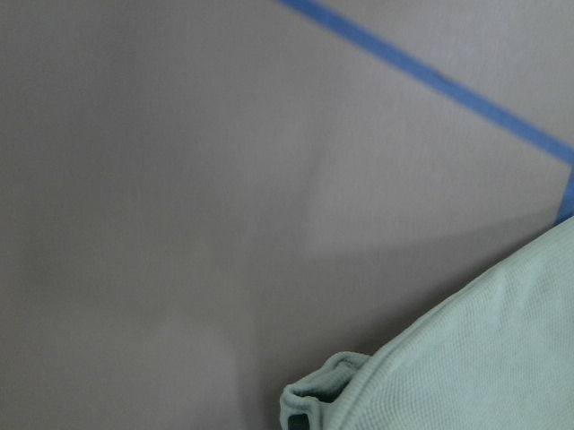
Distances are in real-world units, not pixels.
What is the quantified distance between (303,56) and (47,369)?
0.648ft

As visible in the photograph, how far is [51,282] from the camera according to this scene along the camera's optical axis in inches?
7.58

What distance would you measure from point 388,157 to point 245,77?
0.285ft

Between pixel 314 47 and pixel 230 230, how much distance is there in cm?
10.8

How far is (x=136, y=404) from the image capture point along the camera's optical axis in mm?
196

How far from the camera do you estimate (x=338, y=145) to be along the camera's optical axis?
222 millimetres

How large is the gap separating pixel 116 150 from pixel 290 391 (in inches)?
5.50

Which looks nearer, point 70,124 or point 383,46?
point 70,124

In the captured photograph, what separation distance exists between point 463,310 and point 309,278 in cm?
8.4

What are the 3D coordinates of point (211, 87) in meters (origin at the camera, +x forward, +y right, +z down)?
(0.212, -0.039, -0.066)

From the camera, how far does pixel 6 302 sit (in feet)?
0.620

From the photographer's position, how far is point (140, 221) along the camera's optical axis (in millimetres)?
201

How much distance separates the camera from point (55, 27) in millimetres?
200

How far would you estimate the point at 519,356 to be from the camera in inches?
9.03

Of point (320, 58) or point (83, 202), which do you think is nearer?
point (83, 202)

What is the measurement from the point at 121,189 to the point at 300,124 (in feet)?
0.312

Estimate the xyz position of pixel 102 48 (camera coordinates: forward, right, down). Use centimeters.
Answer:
(20.3, -9.0, -8.3)

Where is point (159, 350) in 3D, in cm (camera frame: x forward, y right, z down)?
(19.9, -6.1, 6.4)

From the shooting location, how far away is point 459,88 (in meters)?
0.237

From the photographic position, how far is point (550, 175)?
0.245 meters
